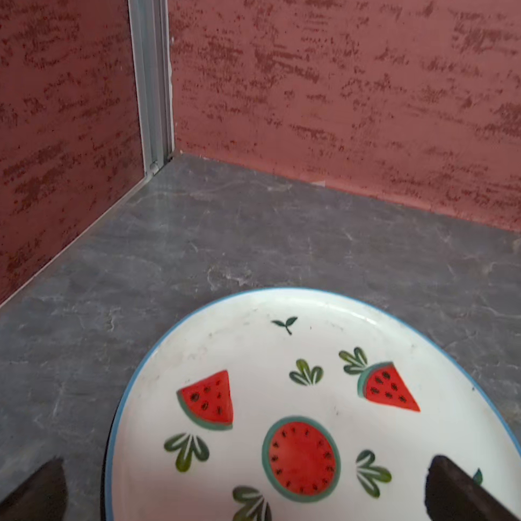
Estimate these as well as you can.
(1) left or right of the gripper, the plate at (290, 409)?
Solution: Right
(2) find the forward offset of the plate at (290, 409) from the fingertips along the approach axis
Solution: 8.9 centimetres
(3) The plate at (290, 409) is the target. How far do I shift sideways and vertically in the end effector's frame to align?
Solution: Right by 2.7 centimetres / down by 6.9 centimetres
